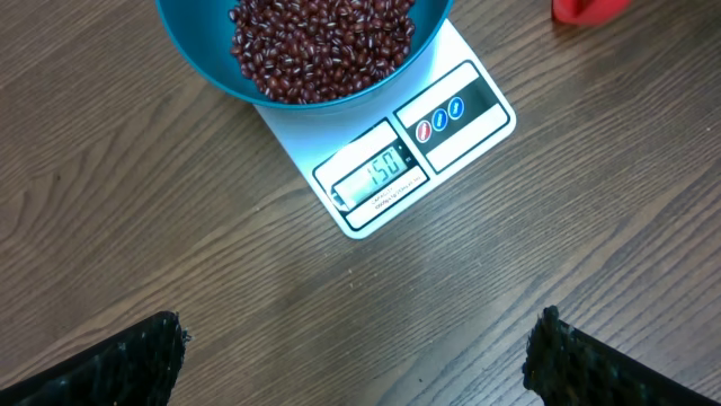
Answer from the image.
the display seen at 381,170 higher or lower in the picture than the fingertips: higher
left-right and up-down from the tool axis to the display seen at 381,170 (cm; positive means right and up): 1.4, -2.4
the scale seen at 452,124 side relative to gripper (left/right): right
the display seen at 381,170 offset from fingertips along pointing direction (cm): 18.0
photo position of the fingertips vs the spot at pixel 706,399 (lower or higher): higher
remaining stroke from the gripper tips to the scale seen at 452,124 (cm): 19.4
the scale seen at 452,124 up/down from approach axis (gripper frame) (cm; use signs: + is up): 0.7
